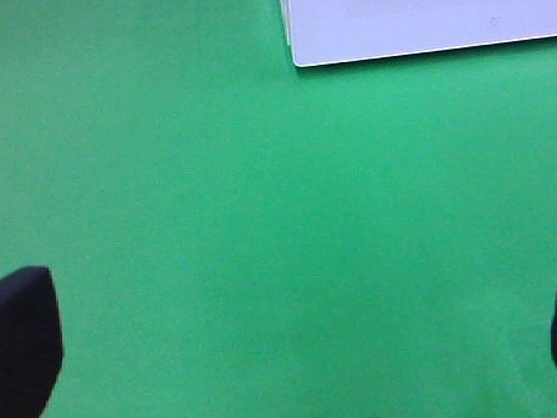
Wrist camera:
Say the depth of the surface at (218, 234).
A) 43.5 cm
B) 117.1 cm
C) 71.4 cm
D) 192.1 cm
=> A
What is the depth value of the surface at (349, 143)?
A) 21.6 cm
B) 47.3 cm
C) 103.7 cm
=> B
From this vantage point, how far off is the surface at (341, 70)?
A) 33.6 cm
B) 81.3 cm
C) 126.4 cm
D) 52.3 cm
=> D
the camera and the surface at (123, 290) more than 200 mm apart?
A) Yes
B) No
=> A
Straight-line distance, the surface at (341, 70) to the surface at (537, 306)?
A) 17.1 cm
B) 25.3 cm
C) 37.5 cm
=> B
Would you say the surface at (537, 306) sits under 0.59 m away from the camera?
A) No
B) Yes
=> B
